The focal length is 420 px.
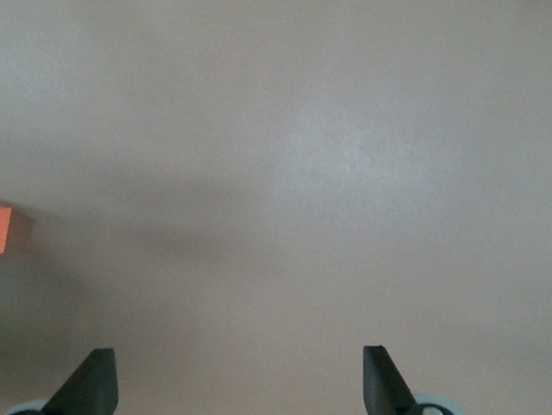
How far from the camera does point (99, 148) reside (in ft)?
1.696

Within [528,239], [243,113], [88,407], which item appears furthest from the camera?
[528,239]

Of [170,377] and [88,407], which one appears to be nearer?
[88,407]

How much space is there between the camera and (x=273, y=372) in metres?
0.556

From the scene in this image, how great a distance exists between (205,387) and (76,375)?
0.465 metres

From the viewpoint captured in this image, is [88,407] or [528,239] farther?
[528,239]

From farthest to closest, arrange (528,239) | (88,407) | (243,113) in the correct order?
(528,239) > (243,113) > (88,407)

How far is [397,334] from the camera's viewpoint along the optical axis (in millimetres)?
559

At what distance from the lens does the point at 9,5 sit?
496 mm

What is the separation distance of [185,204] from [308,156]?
0.545ft

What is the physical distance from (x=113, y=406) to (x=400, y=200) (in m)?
0.457

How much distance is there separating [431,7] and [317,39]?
0.491 feet

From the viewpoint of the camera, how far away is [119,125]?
0.516 metres

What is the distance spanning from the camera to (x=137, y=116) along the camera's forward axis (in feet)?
1.692

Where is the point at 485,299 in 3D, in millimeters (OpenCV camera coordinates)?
(278, 122, 561)

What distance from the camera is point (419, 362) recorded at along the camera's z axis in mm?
565

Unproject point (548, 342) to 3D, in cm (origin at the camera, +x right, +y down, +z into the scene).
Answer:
(36.7, 18.2, 57.1)

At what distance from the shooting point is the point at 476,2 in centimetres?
52.5

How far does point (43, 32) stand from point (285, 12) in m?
0.298

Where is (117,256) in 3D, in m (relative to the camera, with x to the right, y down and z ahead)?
(-0.202, 0.063, 0.531)

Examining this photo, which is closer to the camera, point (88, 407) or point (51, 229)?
point (88, 407)

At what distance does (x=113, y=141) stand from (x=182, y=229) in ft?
0.458

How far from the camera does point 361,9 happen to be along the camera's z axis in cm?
51.8
